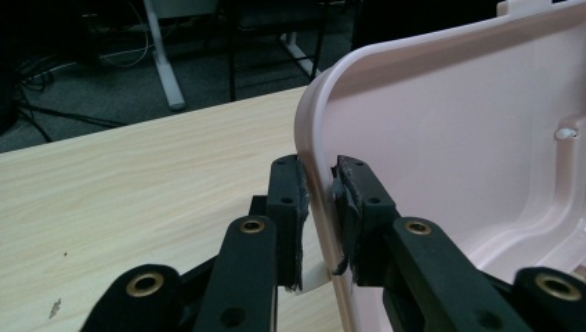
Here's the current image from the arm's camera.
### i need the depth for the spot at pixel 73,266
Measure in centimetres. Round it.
28 centimetres

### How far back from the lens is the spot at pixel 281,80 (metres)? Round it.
1.62 metres

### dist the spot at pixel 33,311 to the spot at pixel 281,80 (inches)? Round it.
59 inches

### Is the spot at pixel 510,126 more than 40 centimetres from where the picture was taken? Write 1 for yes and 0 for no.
0

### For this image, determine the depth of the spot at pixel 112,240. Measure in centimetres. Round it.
30 centimetres

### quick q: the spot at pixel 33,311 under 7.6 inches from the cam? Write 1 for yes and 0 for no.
0

